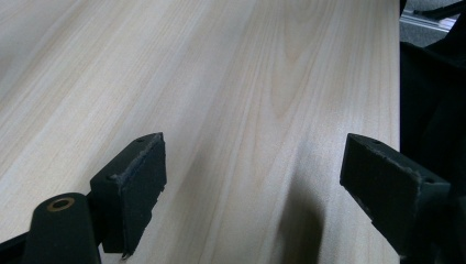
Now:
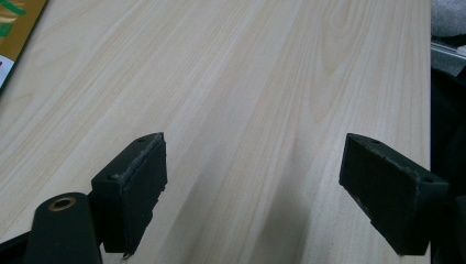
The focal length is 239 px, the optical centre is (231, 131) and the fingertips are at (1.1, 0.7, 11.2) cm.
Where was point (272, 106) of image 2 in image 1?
[230, 104]
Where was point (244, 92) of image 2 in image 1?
[199, 91]
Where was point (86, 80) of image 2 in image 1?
[22, 90]
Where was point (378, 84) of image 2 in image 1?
[344, 69]
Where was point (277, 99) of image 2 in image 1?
[235, 95]
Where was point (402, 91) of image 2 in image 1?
[370, 76]
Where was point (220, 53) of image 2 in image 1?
[172, 48]
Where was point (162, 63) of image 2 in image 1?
[108, 64]
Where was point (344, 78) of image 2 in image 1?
[308, 66]
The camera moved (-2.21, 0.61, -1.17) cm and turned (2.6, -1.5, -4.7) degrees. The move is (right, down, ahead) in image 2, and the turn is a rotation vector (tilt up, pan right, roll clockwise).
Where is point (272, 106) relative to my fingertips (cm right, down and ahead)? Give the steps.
In image 1: (230, 104)
Lens distortion: small
Corrected for the turn = (230, 104) rotated by (-2.6, 1.5, 4.7) degrees = (238, 115)
Disparity in x = 238 - 272 = -34 px
Pixels from centre = 238 - 231 = 7 px
Depth = (focal length · move right - pixels from centre · move ahead) / disparity = (239 · (-2.21) - 7 · (-1.17)) / (-34) = (-528.19 - (-8.19)) / (-34) = -520 / (-34) = 15.3 cm
Right of the camera = (x - centre x) · depth / focal length = (272 - 231) · 15.3 / 239 = 2.6 cm
Down from the camera = (y - centre y) · depth / focal length = (106 - 131) · 15.3 / 239 = -1.6 cm
Offset = (right, down, depth) - fingertips = (2.6, -1.6, 15.3) - (1.1, 0.7, 11.2) = (1.5, -2.3, 4.1) cm
Between the fingers? no
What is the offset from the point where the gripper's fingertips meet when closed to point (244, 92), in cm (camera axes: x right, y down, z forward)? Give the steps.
In image 1: (199, 91)
Lens distortion: small
Corrected for the turn = (199, 91) rotated by (-2.6, 1.5, 4.7) degrees = (208, 100)
Disparity in x = 208 - 244 = -36 px
Pixels from centre = 208 - 231 = -23 px
Depth = (focal length · move right - pixels from centre · move ahead) / disparity = (239 · (-2.21) - (-23) · (-1.17)) / (-36) = (-528.19 - 26.91) / (-36) = -555.1 / (-36) = 15.4 cm
Right of the camera = (x - centre x) · depth / focal length = (244 - 231) · 15.4 / 239 = 0.8 cm
Down from the camera = (y - centre y) · depth / focal length = (92 - 131) · 15.4 / 239 = -2.5 cm
Offset = (right, down, depth) - fingertips = (0.8, -2.5, 15.4) - (1.1, 0.7, 11.2) = (-0.3, -3.2, 4.2) cm
Between the fingers? no
